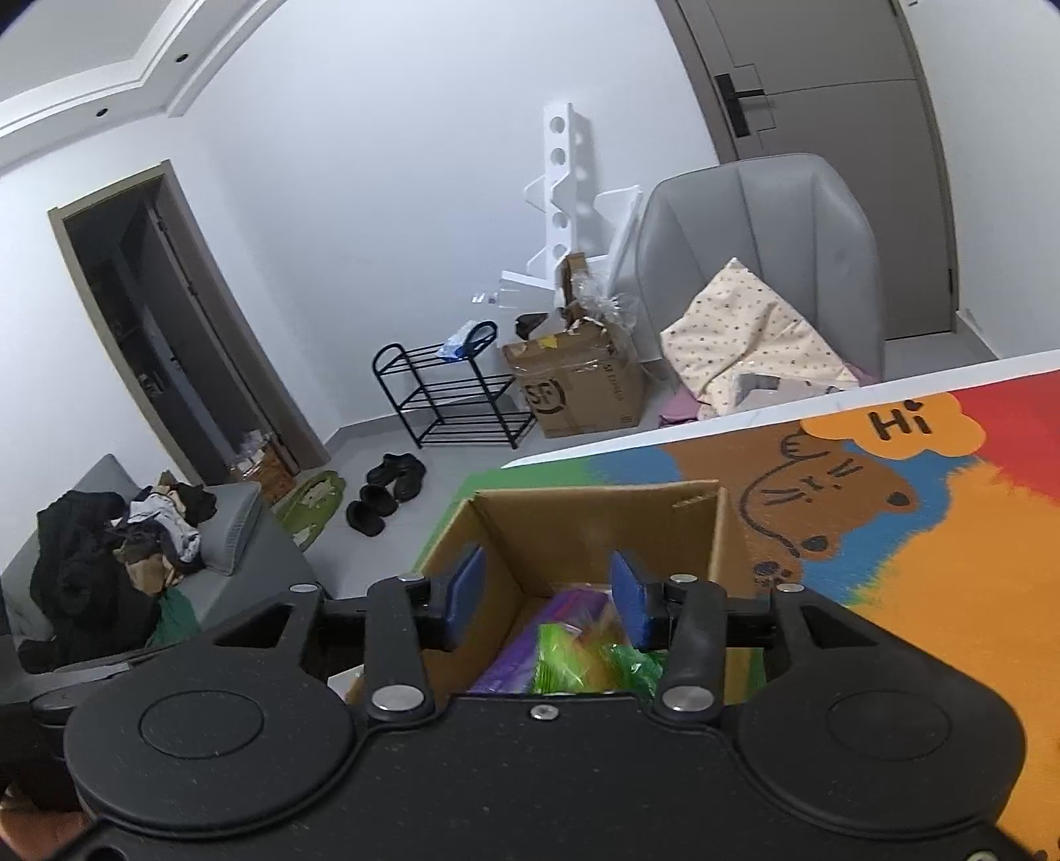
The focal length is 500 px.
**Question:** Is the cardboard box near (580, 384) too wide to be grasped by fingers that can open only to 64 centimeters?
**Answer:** nope

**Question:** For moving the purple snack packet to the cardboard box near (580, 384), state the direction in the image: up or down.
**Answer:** up

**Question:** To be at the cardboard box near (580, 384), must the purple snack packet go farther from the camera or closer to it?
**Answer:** farther

